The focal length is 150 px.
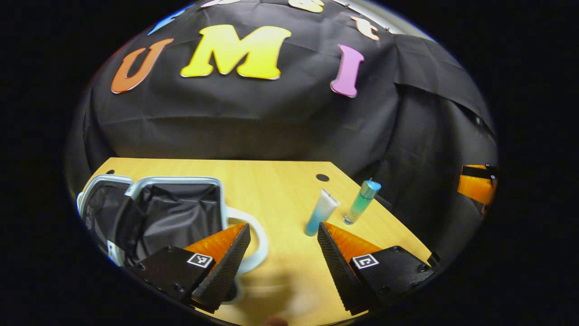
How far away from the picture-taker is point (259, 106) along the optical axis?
42.6 centimetres

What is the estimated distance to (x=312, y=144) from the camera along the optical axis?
22.40 inches

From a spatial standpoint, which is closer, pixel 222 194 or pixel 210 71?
pixel 222 194

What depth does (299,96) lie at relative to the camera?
0.447 m

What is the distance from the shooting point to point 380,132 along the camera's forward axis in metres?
0.612

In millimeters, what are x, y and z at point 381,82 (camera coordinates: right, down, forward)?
(460, -464, 483)

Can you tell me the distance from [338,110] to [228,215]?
1.827 feet

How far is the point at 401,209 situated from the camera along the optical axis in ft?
1.889

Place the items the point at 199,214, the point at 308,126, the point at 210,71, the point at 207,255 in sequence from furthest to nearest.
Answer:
the point at 308,126
the point at 210,71
the point at 199,214
the point at 207,255

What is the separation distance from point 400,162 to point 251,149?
775 millimetres

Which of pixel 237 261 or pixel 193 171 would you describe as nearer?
pixel 237 261

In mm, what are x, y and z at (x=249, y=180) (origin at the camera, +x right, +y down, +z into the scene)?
(-116, 54, 411)

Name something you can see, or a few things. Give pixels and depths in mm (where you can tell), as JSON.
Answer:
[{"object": "blue cap", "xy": [370, 189], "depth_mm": 253}, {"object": "wooden table", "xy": [276, 194], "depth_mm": 379}, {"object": "pale-blue suitcase", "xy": [149, 213]}, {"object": "blue-to-white tube", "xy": [320, 212], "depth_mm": 233}]

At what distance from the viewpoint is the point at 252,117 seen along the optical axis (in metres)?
0.437

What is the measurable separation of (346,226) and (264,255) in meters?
0.218

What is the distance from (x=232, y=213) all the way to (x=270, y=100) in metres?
0.395

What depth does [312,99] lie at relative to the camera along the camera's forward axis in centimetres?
46.6

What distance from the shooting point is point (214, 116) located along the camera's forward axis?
391 millimetres
